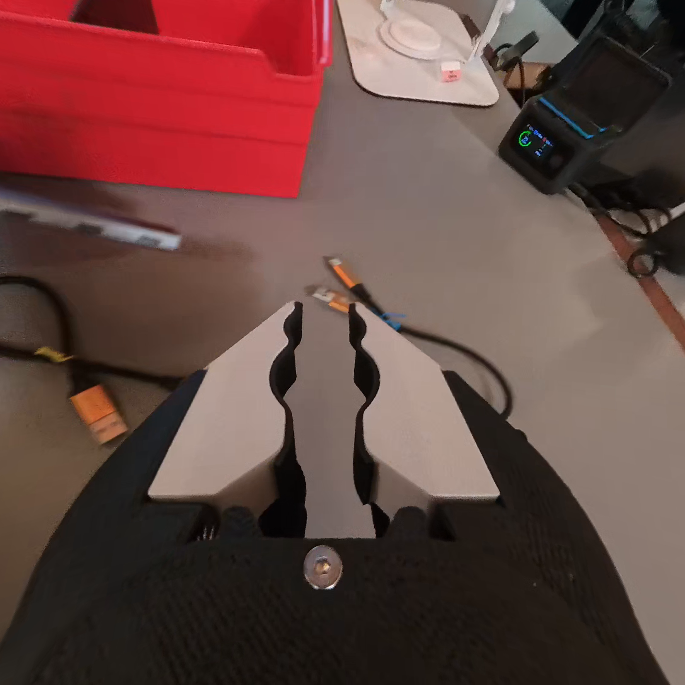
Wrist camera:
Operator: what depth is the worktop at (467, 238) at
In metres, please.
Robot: 0.28 metres
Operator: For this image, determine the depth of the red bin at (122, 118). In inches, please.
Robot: 7 inches
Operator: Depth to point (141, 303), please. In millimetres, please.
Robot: 204 millimetres
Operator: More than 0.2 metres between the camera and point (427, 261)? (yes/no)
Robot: yes
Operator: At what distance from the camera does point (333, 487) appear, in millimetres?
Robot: 183 millimetres
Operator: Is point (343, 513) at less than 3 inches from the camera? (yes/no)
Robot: no
